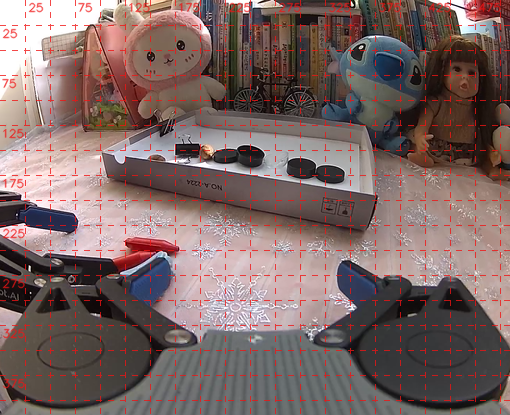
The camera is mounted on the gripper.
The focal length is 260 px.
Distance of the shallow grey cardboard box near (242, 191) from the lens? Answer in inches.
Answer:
9.2 inches
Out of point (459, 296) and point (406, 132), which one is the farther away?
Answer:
Point (406, 132)
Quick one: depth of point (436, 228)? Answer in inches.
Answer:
8.4 inches
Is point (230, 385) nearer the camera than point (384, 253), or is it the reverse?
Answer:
Point (230, 385)
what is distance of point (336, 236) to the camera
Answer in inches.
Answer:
8.3 inches
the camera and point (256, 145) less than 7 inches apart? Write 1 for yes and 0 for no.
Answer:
0
